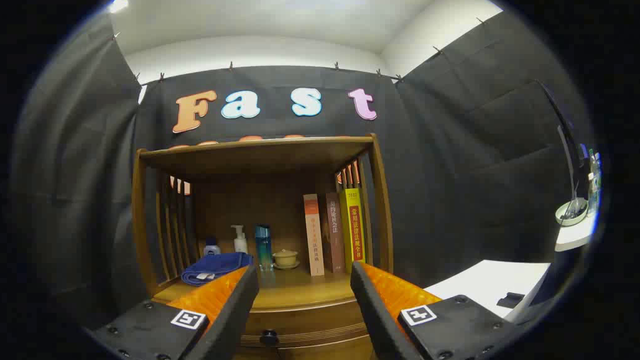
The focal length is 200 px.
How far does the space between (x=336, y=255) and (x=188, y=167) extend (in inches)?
20.91

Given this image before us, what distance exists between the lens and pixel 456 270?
95.5 centimetres

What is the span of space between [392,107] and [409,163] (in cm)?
47.3

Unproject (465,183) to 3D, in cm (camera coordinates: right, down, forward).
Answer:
(89.3, 1.2, 101.2)

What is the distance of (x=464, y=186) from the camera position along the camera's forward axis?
1019 millimetres

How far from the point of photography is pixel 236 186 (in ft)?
2.409

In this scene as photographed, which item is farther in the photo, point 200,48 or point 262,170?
point 200,48

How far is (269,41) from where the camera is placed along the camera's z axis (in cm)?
154.8

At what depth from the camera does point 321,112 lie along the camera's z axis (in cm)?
117.9

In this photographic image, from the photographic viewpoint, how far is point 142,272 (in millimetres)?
275

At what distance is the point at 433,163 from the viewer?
1191 millimetres

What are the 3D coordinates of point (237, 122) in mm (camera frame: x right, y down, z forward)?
(-462, -385, 1055)

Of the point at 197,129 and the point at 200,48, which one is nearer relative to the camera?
the point at 197,129

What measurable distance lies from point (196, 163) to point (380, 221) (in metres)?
0.494

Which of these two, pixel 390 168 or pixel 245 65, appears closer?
pixel 390 168

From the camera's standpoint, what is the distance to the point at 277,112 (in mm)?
1124

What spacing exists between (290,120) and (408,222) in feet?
3.174
